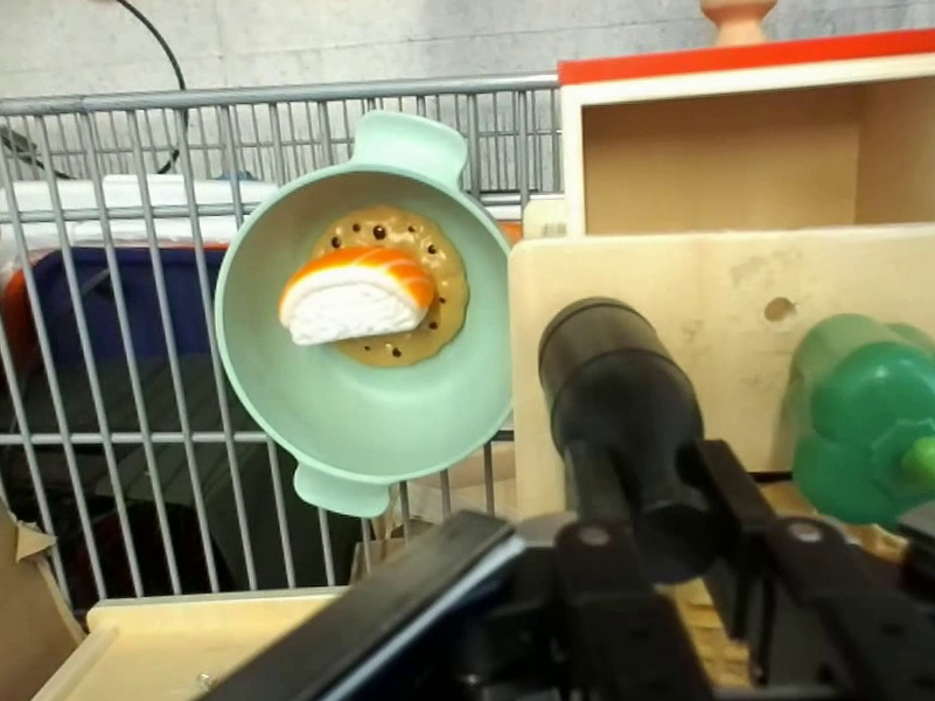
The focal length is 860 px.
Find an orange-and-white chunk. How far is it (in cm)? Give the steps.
Location: (361, 302)
Endpoints: (279, 303), (436, 281)
Size in pixels = sqrt((436 - 279)**2 + (303 - 281)**2) = 159 px
Real size ~ 5.9 cm
Depth = focal length * real size / size in pixels = 860 * 5.9 / 159 = 31.9 cm
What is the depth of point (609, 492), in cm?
14.8
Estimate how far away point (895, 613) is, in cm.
9.9
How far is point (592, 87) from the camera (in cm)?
23.6
